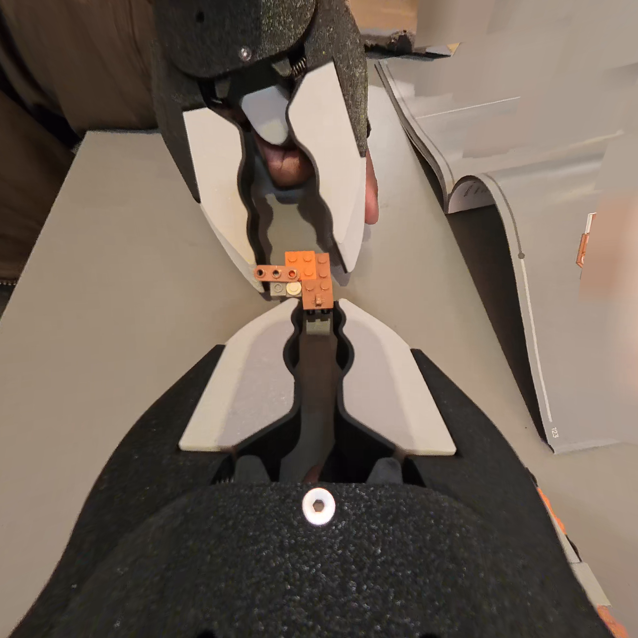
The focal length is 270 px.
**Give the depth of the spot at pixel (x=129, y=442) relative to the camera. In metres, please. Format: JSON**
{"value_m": 0.064}

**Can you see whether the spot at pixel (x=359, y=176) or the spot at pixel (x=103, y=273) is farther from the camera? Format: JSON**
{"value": "spot at pixel (x=103, y=273)"}

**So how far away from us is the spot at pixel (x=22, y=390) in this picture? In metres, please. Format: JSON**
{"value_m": 0.171}

